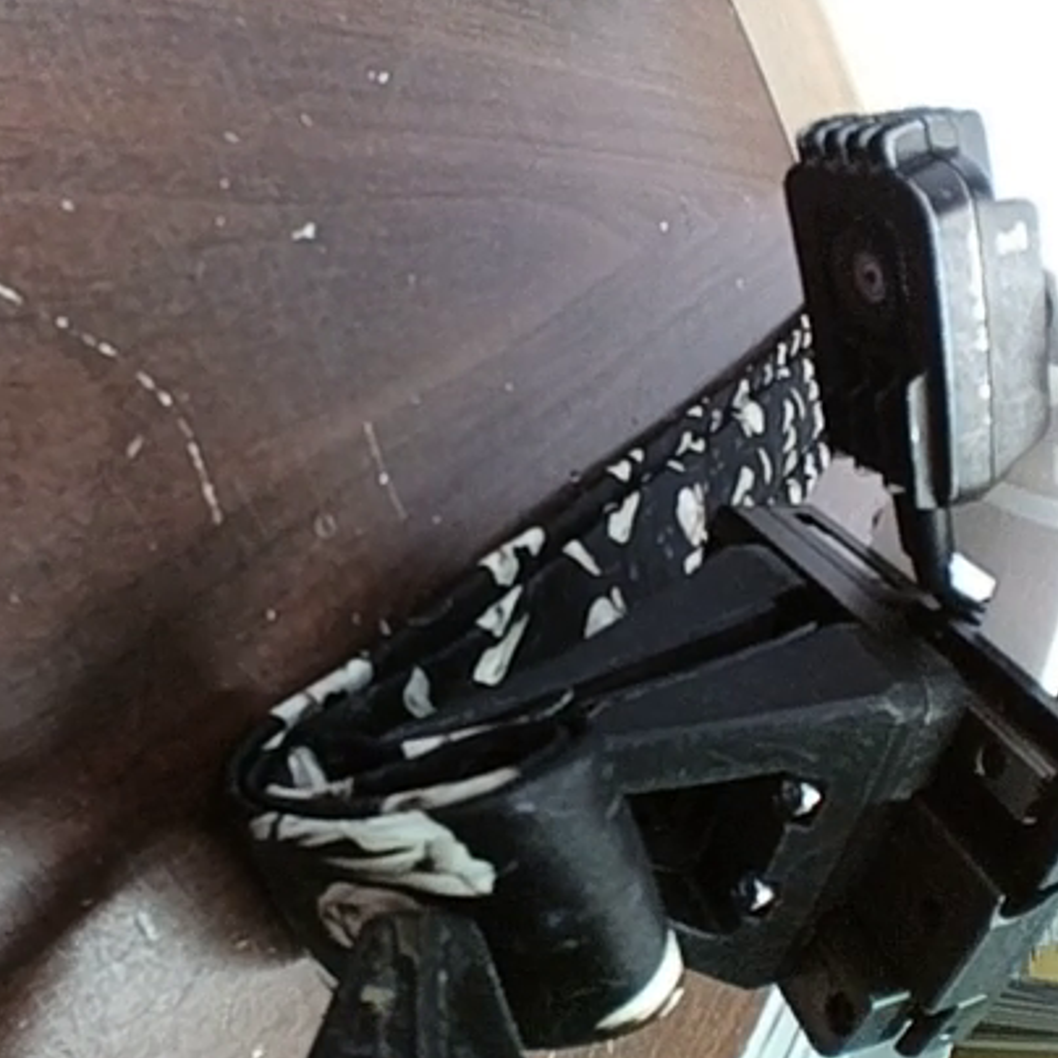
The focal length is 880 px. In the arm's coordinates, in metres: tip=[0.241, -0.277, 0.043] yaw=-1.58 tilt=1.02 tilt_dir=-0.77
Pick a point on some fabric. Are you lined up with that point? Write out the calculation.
Fabric: pixel (396, 786)
Going straight down, the gripper lands at: (289, 916)
Offset right in the picture: about -0.003 m
Offset up in the picture: about 0.020 m
Picture right, in the arm's axes = (cos(yaw), sin(yaw)) = (cos(-1.58), sin(-1.58)) = (-0.009, -1.000)
Picture up, in the arm's axes = (-sin(yaw), cos(yaw)) = (1.000, -0.009)
Move = offset right * picture right + offset up * picture up = -0.003 * (-0.009, -1.000) + 0.020 * (1.000, -0.009) = (0.020, 0.003) m
New position = tip + move = (0.241, -0.277) + (0.020, 0.003) = (0.261, -0.274) m
Distance to move = sqrt(0.020^2 + 0.003^2) = 0.02022 m
Lined up (within 0.02 m)? 0.02022 >= 0.02, so no
